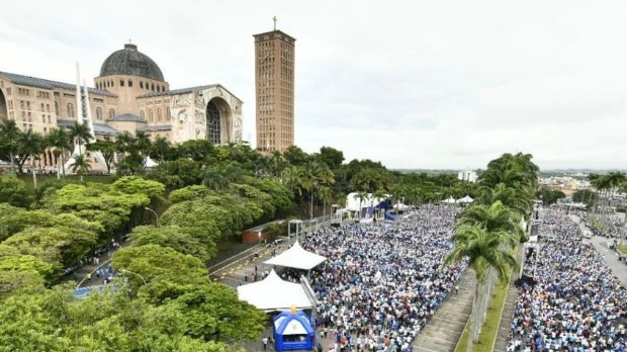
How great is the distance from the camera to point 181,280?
20484 millimetres

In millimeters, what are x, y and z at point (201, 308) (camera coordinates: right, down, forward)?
(-5600, 6614, 17516)

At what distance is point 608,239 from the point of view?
186 feet

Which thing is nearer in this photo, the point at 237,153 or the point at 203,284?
the point at 203,284

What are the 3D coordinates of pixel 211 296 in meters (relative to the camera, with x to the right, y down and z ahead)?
(-5.23, 6.22, 18.00)

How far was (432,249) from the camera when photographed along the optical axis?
1559 inches

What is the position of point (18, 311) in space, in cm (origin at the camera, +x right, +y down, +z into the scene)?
(-1019, 467, 1209)

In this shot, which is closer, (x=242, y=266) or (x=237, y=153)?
(x=242, y=266)

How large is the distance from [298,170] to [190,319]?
46.7m

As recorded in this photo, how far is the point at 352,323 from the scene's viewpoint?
2341 cm

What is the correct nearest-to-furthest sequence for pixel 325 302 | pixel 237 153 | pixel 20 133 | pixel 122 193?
1. pixel 325 302
2. pixel 122 193
3. pixel 20 133
4. pixel 237 153

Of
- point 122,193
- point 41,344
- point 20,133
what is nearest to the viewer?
point 41,344

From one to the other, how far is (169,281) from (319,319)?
10756mm

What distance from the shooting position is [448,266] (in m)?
33.7

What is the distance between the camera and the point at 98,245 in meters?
33.3

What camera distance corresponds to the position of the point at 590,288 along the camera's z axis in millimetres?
29047

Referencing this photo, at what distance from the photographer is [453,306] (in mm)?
27453

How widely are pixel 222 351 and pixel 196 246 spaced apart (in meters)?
18.0

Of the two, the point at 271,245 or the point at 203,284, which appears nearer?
the point at 203,284

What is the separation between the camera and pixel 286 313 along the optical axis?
23.1 meters

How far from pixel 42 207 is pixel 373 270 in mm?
37438

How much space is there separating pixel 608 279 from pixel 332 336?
27131 millimetres

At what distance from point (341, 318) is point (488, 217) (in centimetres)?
1173
